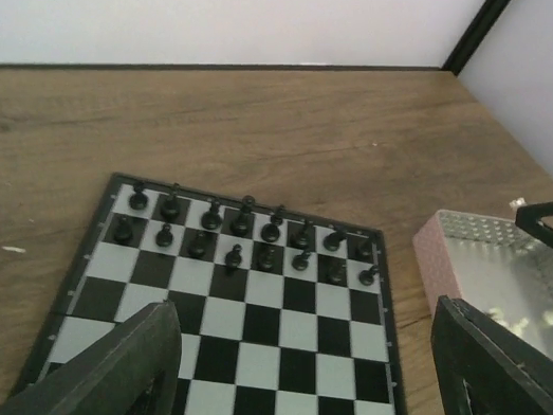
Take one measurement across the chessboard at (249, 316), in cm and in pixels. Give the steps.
Real size: about 27.7 cm
Endpoints: (63, 283), (396, 342)
Size in pixels = sqrt((396 - 63)^2 + (342 - 283)^2) = 338 px
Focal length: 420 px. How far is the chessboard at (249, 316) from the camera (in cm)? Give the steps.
Depth = focal length * real size / size in pixels = 420 * 27.7 / 338 = 34.4 cm
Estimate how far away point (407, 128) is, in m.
0.63
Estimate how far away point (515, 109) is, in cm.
76.6
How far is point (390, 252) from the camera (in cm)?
45.3
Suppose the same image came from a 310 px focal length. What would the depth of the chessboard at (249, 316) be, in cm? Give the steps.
Depth = focal length * real size / size in pixels = 310 * 27.7 / 338 = 25.4 cm
